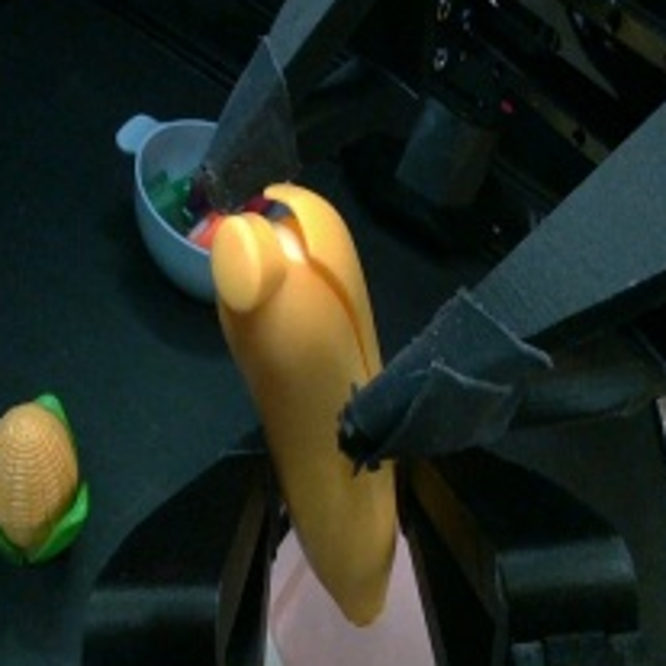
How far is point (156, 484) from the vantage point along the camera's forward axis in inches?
11.51

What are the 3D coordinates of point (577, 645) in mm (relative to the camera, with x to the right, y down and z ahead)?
(35, 33, 71)

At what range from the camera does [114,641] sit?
0.068 metres

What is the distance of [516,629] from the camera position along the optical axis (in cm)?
7.1

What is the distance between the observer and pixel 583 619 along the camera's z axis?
71 millimetres

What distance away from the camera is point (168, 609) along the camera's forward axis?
0.225 ft

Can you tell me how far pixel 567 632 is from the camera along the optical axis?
0.071 m

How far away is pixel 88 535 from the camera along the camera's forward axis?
10.36 inches

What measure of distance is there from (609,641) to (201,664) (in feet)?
0.189

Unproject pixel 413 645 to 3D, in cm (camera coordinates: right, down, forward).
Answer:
(4.8, 14.1, 30.1)

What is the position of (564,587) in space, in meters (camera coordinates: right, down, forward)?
(0.033, 0.027, 0.071)

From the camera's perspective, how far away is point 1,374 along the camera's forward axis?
0.290 metres

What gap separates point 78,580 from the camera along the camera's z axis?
0.823 ft
